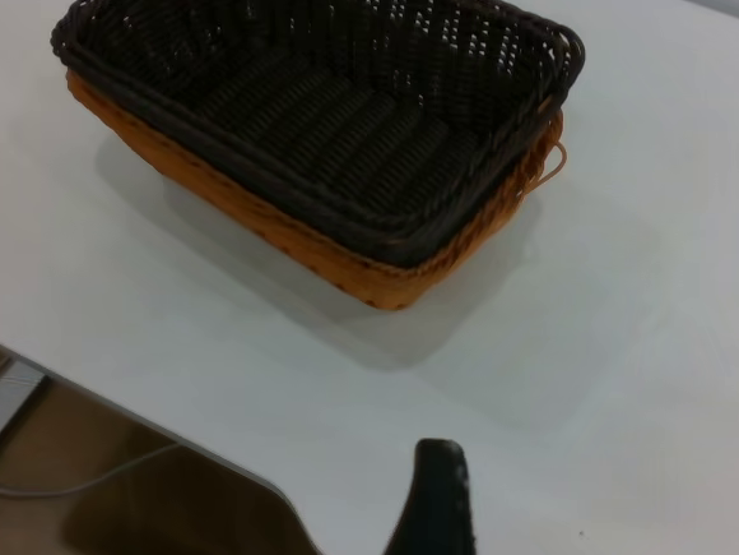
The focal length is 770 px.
<question>Does the black basket at 330,110 fall at a range of less than 90 cm from the camera?</question>
<answer>yep</answer>
